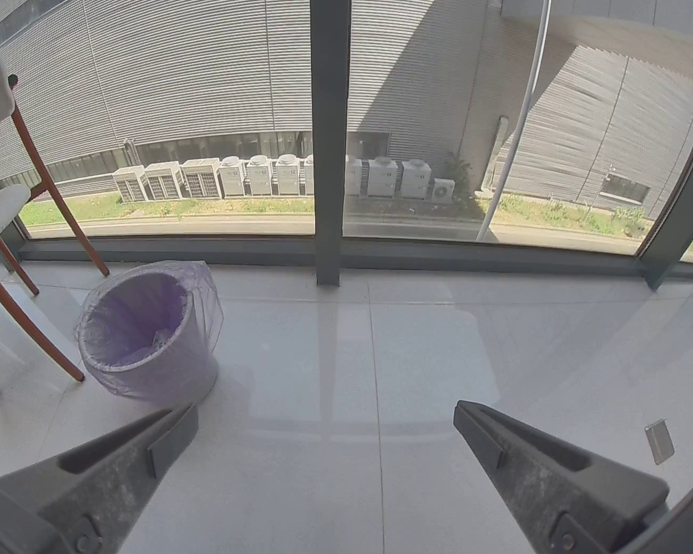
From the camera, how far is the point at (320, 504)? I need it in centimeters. Approximately 39.6 centimeters
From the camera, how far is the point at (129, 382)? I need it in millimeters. Approximately 325 millimeters
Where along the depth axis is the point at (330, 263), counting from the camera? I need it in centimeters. Approximately 70.3 centimeters
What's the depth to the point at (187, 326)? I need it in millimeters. Approximately 376 millimeters
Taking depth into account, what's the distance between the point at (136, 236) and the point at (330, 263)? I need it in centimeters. Approximately 72.7 centimeters
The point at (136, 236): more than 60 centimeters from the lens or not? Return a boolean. True
